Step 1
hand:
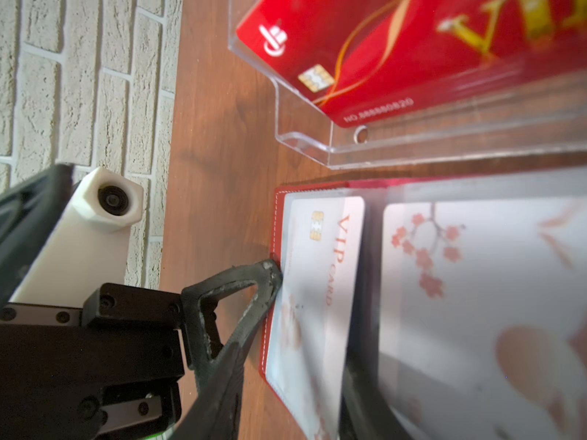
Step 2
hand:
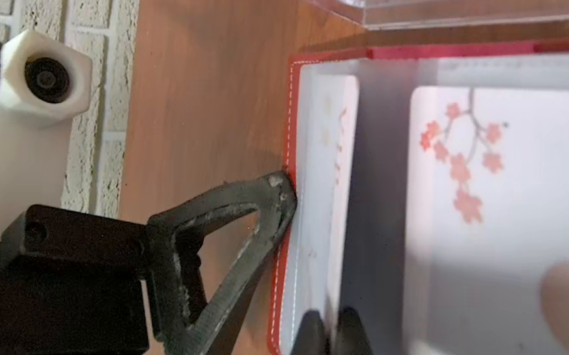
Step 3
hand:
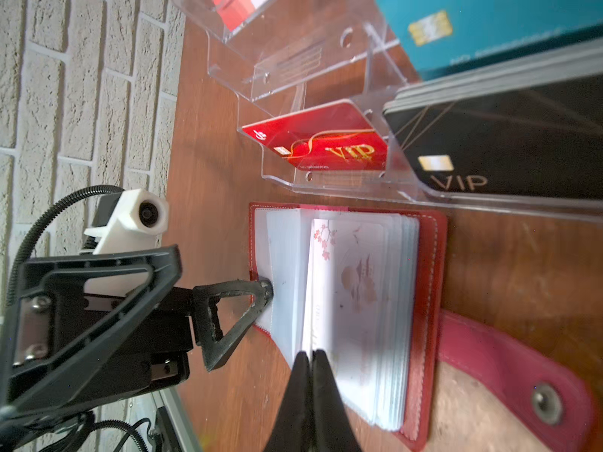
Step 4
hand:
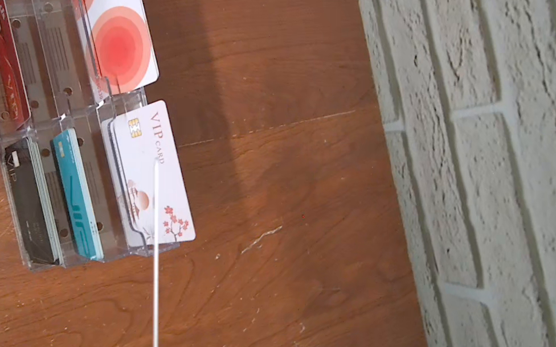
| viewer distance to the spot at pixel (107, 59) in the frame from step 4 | 9.5 inches. |
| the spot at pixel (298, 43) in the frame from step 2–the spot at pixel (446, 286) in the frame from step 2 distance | 4.2 inches. |
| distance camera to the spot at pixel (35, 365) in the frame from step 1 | 3.7 inches. |
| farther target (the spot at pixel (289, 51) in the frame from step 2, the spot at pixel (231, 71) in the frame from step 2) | The spot at pixel (231, 71) in the frame from step 2. |
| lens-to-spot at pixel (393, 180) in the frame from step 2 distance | 3.9 inches. |
